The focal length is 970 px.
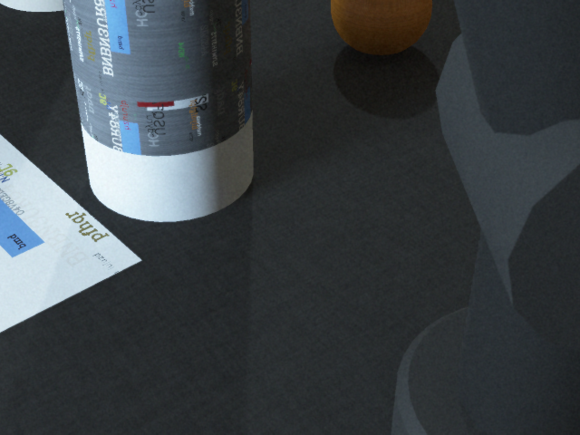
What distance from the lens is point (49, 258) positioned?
0.460 m

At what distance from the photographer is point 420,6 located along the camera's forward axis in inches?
23.10

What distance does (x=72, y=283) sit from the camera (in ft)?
1.464

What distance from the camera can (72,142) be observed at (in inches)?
21.21

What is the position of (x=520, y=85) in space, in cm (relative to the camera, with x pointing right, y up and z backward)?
(5.8, 3.3, -24.5)

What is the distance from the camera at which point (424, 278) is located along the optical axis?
0.451m

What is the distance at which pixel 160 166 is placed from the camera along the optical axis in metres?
0.462

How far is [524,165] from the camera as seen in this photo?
25.1cm

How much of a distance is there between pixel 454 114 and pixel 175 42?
16.6 centimetres

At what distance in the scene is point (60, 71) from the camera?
60.2cm

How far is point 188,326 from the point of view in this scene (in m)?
0.425

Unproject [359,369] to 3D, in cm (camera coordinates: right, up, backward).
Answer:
(2.9, -6.4, -40.6)

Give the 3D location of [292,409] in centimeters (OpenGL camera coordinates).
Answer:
(0.1, -7.7, -38.9)
